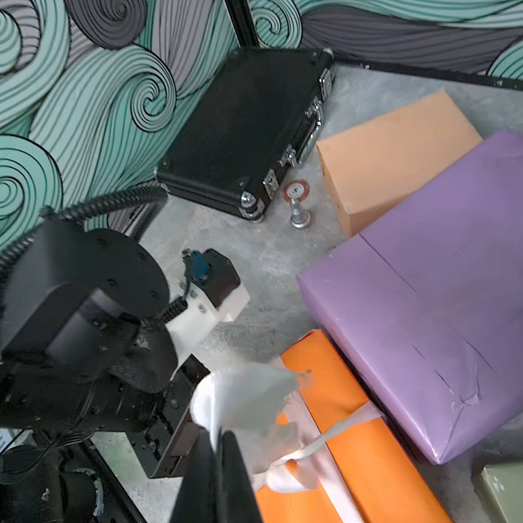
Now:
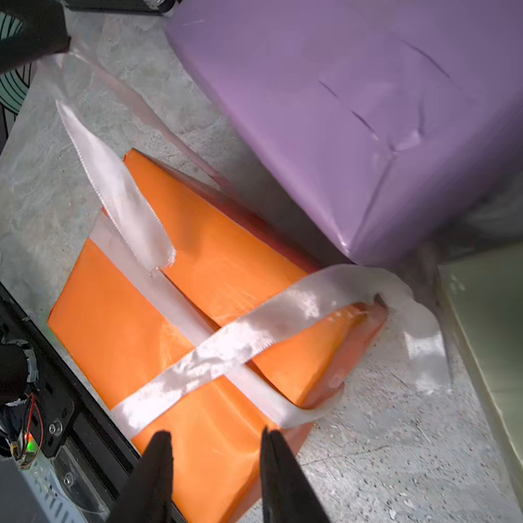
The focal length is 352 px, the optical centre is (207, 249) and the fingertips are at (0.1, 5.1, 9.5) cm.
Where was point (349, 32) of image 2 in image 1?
[428, 321]
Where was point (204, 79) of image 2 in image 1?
[323, 310]
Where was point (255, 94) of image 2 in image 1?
[366, 338]
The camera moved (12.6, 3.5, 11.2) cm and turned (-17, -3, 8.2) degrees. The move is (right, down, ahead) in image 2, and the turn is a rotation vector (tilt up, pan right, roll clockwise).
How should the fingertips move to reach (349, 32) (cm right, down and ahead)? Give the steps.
Same point in image 1: (428, 321)
Lens distortion: small, but non-square pixels can throw off triangulation
Depth by eye ≈ 15.7 cm
Right of the camera ≈ 6.3 cm
Down from the camera ≈ -9.1 cm
Offset = (right, down, depth) - fingertips = (6.3, -9.1, 15.7) - (0.1, 5.1, 9.5) = (6.2, -14.2, 6.2) cm
Would the fingertips close on that exact spot? no
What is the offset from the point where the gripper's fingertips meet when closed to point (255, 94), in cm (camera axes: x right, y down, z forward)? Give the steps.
Same point in image 1: (366, 338)
Lens distortion: small
With the camera's turn undone = (366, 338) rotated by (17, 3, -8.2) degrees = (389, 208)
Parallax in x = 389 - 255 = 134 px
Pixels from centre = 389 - 207 = 182 px
Depth = (focal length · move right - pixels from centre · move ahead) / parallax = (352 · 12.6 - 182 · 11.2) / 134 = (4435.2 - 2038.4) / 134 = 2396.8 / 134 = 17.9 cm
Right of the camera ≈ 2.4 cm
Down from the camera ≈ -7.4 cm
Offset = (right, down, depth) - fingertips = (2.4, -7.4, 17.9) - (0.1, 5.1, 9.5) = (2.3, -12.5, 8.4) cm
Would the fingertips close on that exact spot? no
